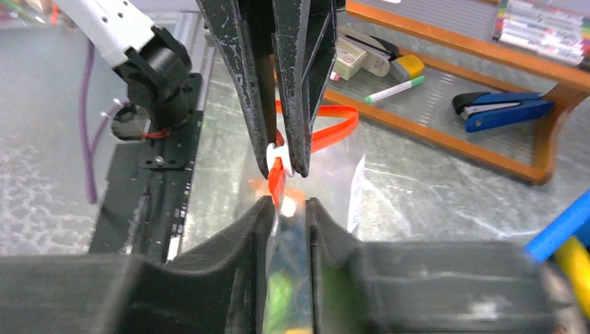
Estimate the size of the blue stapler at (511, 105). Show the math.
Physical span ≈ 14.7 cm
Edges: (458, 114), (551, 100)
Apparent span = √((551 − 458)² + (114 − 100)²) = 94 px
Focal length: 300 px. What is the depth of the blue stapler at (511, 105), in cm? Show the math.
Depth = focal length × physical span / apparent span = 300 × 14.7 / 94 = 46.9 cm
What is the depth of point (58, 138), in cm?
47.9
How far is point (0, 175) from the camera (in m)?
0.443
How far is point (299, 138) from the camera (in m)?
0.126
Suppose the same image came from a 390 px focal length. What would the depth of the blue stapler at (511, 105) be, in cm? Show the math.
Depth = focal length × physical span / apparent span = 390 × 14.7 / 94 = 61.0 cm
